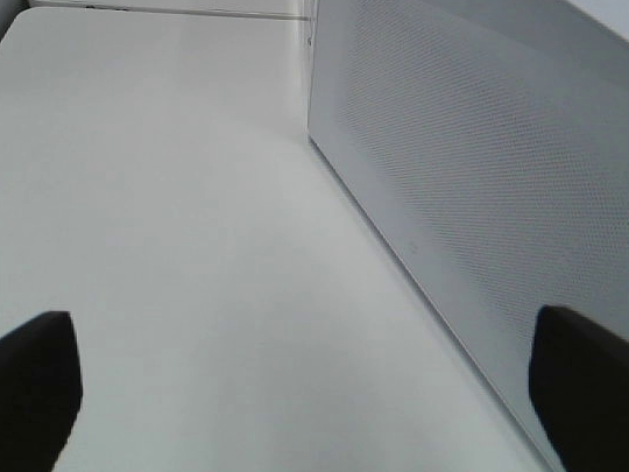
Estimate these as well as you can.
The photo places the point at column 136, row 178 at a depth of 51.0 centimeters.
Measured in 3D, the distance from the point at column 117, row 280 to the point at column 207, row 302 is 7.3 centimeters.
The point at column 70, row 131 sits 54.6 centimeters from the camera.
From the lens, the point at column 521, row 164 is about 29.9 centimeters away.
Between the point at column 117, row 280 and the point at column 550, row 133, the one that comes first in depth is the point at column 550, row 133.
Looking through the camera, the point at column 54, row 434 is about 11.1 centimeters away.
